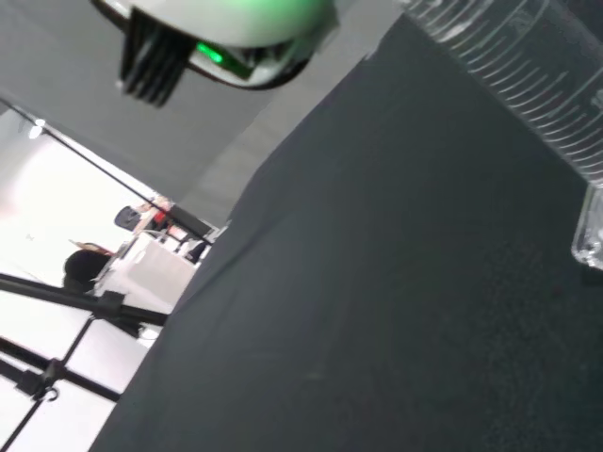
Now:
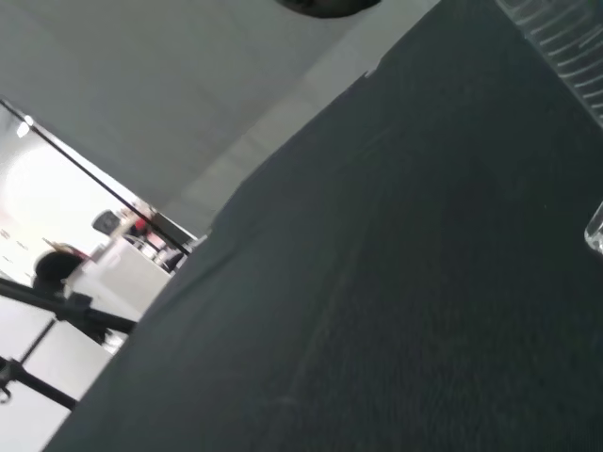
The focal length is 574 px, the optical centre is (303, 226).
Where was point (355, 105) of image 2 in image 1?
[357, 87]
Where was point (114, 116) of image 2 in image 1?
[125, 114]
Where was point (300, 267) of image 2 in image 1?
[316, 252]
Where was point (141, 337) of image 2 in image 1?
[176, 327]
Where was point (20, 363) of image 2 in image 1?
[62, 363]
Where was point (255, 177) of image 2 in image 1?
[268, 165]
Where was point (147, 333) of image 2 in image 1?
[180, 323]
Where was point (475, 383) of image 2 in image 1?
[472, 345]
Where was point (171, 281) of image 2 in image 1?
[196, 272]
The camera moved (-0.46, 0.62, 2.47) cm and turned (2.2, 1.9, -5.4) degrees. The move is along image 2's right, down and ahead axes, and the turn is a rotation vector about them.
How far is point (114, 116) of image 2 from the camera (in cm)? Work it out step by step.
Same point in image 1: (125, 114)
Lens distortion: small
Corrected for the turn = (125, 114) rotated by (-2.2, -1.9, 5.4) degrees = (116, 118)
Disparity in x = 116 - 114 = 2 px, too small to triangulate
Depth: about 214.2 cm
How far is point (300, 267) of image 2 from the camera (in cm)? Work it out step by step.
Same point in image 1: (316, 252)
Lens distortion: small
Corrected for the turn = (316, 252) rotated by (-2.2, -1.9, 5.4) degrees = (293, 274)
Disparity in x = 293 - 300 = -7 px, too small to triangulate
Depth: about 39.0 cm
